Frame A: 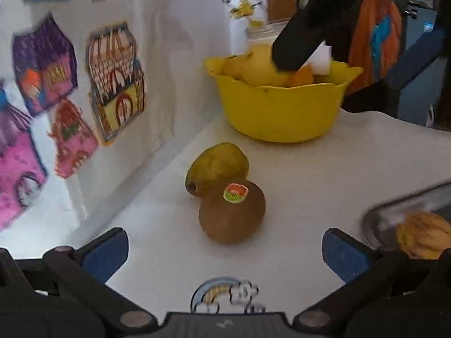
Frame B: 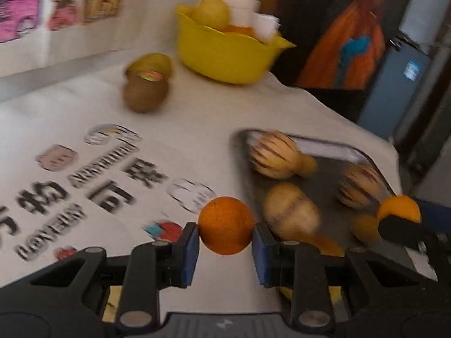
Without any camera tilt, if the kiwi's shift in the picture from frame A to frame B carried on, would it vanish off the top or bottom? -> top
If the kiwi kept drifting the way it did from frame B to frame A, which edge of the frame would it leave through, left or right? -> right
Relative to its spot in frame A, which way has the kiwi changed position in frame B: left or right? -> left
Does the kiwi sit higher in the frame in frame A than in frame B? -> no
